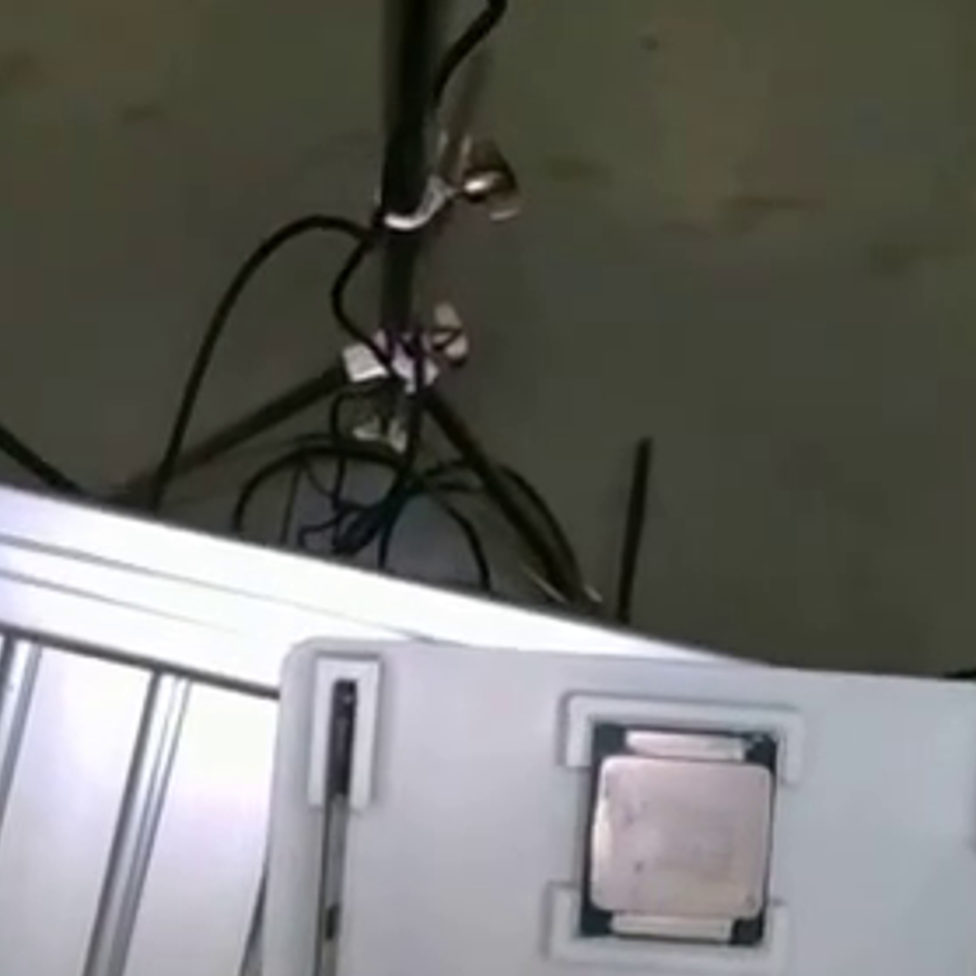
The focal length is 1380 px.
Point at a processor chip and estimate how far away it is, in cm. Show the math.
Position in the image: (683, 799)
Endpoints: (672, 940), (685, 731)
Apparent size = √((685 - 672)² + (940 - 731)²) = 209 px
Real size ≈ 5.1 cm
Depth = focal length · real size / apparent size = 1380 · 5.1 / 209 = 33.7 cm
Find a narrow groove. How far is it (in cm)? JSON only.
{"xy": [169, 694], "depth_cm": 35.5}
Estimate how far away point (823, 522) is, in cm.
118.8
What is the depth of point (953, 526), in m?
1.19
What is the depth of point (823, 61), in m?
1.20
